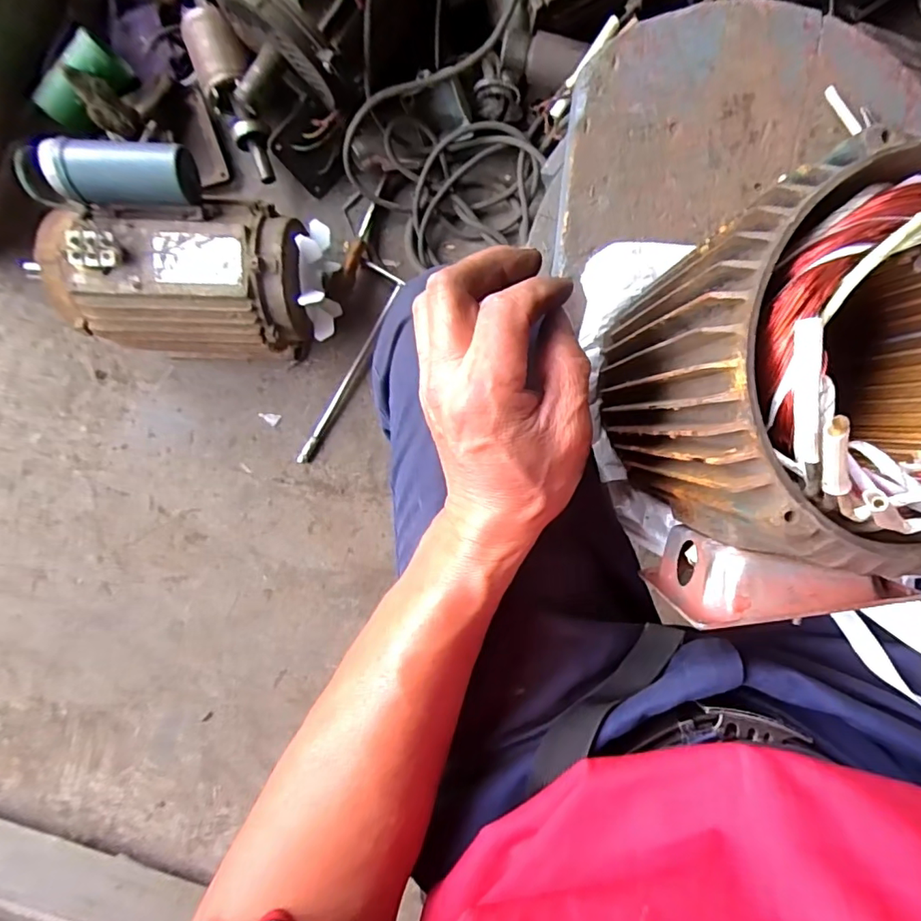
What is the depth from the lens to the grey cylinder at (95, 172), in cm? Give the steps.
Edges: (13, 169), (198, 175)
Real span parallel to the image plane ~ 17.6 cm
Span in the image = sqrt((198 - 13)**2 + (175 - 169)**2) = 185 px
Focal length ~ 520 px
Depth = focal length * real span / span in the image = 520 * 17.6 / 185 = 49.5 cm
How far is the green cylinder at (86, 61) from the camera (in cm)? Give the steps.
Edges: (110, 49), (51, 119)
Real span parallel to the image plane ~ 10.5 cm
Span in the image = sqrt((110 - 51)**2 + (119 - 49)**2) = 92 px
Depth = focal length * real span / span in the image = 520 * 10.5 / 92 = 59.3 cm
